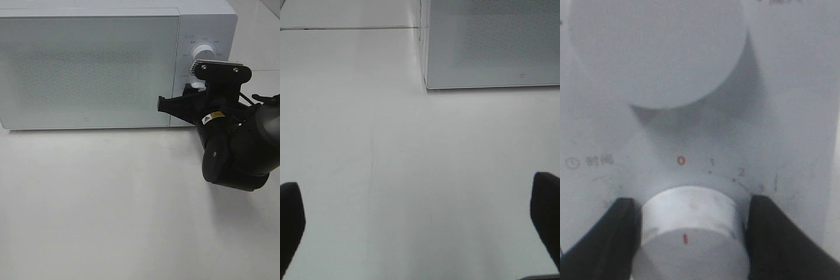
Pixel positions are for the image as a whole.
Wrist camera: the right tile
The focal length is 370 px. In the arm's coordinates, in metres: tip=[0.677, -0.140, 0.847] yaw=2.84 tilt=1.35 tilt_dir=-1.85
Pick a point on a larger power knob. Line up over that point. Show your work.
Larger power knob: at (656, 31)
Where the gripper would land: (688, 223)
Gap right in the picture ~ -0.001 m
Gap up in the picture ~ -0.007 m (measured in the arm's xy plane; from this camera angle, the point appears above the landing spot)
Picture right, in the arm's axes = (cos(yaw), sin(yaw)) = (cos(2.84), sin(2.84)) = (-0.955, 0.297)
Picture up, in the arm's axes = (-sin(yaw), cos(yaw)) = (-0.297, -0.955)
Move = gap right * picture right + gap up * picture up = -0.001 * (-0.955, 0.297) + (-0.007) * (-0.297, -0.955) = (0.003, 0.006) m
New position = tip + move = (0.677, -0.140) + (0.003, 0.006) = (0.680, -0.134) m
Length of the move = sqrt(0.003**2 + 0.006**2) = 0.007 m
Lined up before the move (within 0.02 m)? 0.007 < 0.02, so yes
